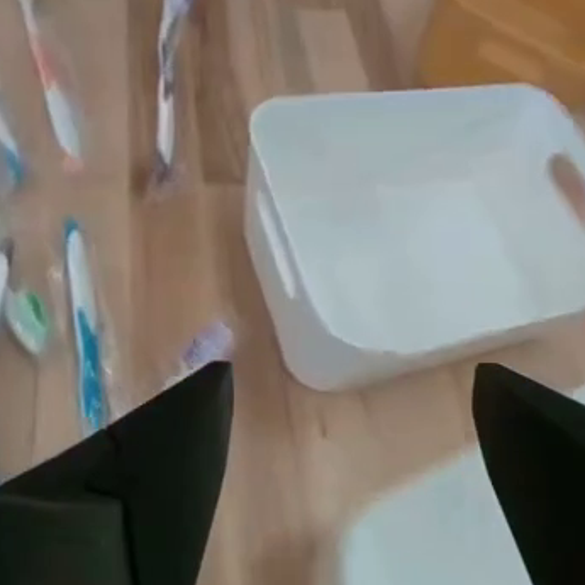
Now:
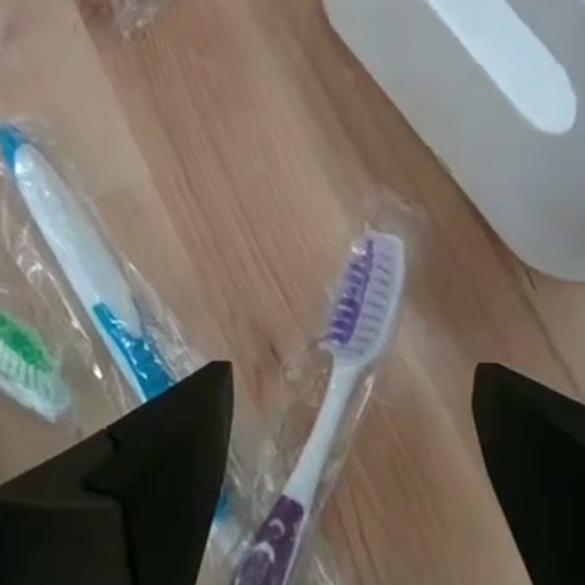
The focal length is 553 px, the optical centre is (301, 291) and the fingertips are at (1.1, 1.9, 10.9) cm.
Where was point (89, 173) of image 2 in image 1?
[101, 254]
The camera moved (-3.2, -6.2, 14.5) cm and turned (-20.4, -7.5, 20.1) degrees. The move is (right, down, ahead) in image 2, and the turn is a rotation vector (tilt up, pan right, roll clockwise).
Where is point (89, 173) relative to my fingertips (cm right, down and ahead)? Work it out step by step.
Match in image 1: (101, 254)
Lens distortion: small
Without the rotation = (101, 254) rotated by (20.4, 7.5, -20.1) degrees = (133, 116)
Shift in y = 116 - 173 = -57 px
Pixels from centre = 116 - 291 = -175 px
Depth = (focal length * move down - pixels from centre * move ahead) / shift = (553 * (-6.2) - (-175) * 14.5) / (-57) = (-3428.6 - (-2537.5)) / (-57) = -891.1 / (-57) = 15.6 cm
Right of the camera = (x - centre x) * depth / focal length = (89 - 301) * 15.6 / 553 = -6.0 cm
Down from the camera = (y - centre y) * depth / focal length = (173 - 291) * 15.6 / 553 = -3.3 cm
Offset = (right, down, depth) - fingertips = (-6.0, -3.3, 15.6) - (1.1, 1.9, 10.9) = (-7.1, -5.2, 4.7) cm
Would the fingertips close on that exact spot? no
